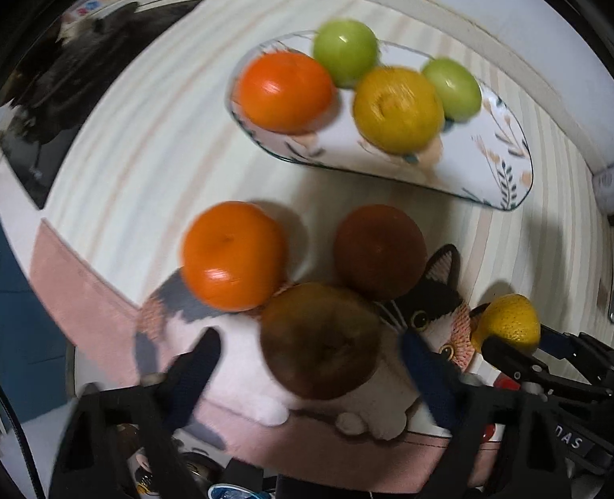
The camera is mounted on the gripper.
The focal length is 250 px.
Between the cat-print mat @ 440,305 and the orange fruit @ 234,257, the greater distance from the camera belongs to the cat-print mat.
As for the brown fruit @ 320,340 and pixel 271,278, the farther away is pixel 271,278.
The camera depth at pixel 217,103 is 18.0cm.
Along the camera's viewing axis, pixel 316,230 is 16.7cm out.
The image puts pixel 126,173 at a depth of 17.1cm.
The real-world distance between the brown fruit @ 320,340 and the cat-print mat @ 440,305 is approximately 11.1cm.
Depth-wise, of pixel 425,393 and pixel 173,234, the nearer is pixel 425,393.
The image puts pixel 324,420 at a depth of 14.9cm.
